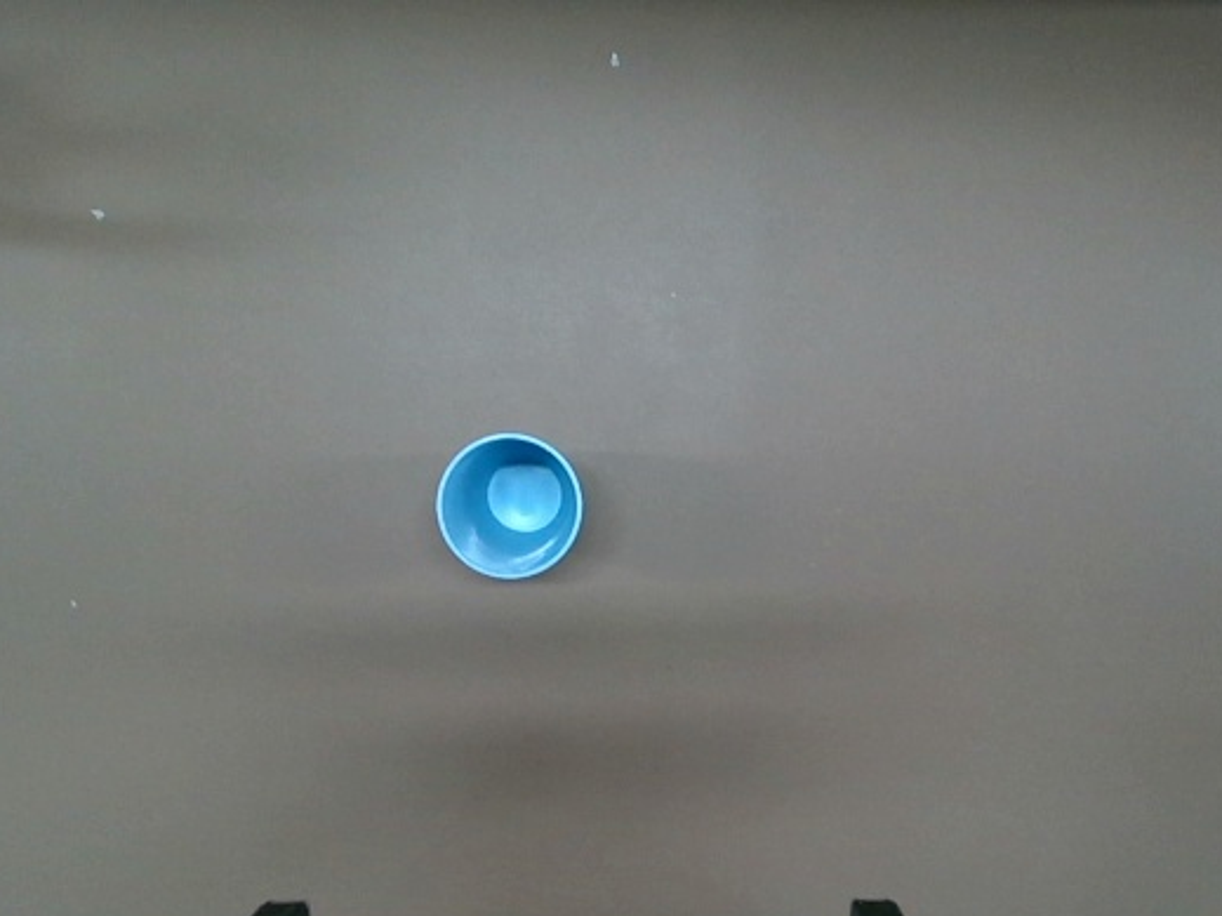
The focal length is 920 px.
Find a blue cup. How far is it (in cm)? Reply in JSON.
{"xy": [509, 493], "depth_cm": 59.0}
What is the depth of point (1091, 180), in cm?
57.3
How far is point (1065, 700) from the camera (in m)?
0.639
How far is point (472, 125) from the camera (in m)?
0.549
